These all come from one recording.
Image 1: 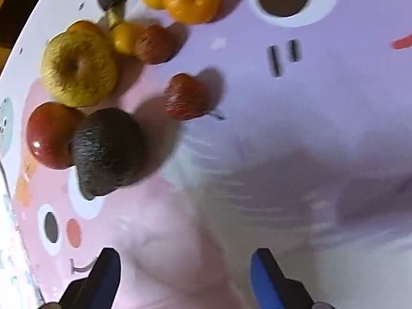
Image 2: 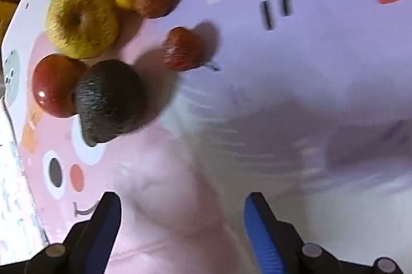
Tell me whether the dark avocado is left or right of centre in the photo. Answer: left
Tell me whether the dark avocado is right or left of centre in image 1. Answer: left
